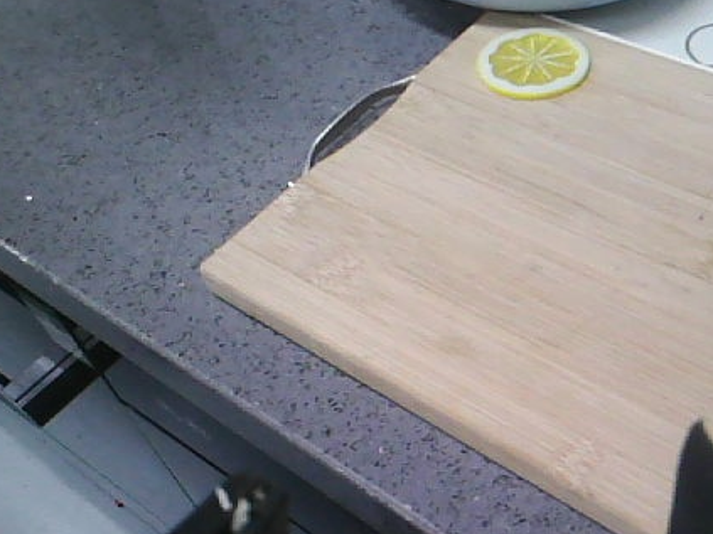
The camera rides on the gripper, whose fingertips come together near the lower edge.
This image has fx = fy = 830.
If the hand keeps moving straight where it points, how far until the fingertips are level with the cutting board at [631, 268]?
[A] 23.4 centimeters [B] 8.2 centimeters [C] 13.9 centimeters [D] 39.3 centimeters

[A]

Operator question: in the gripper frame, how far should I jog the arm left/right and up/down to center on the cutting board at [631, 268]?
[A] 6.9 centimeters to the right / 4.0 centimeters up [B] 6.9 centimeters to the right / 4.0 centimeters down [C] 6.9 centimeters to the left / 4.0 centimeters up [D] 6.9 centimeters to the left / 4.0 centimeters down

[B]

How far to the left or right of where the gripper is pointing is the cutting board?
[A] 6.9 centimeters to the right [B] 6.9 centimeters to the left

[A]

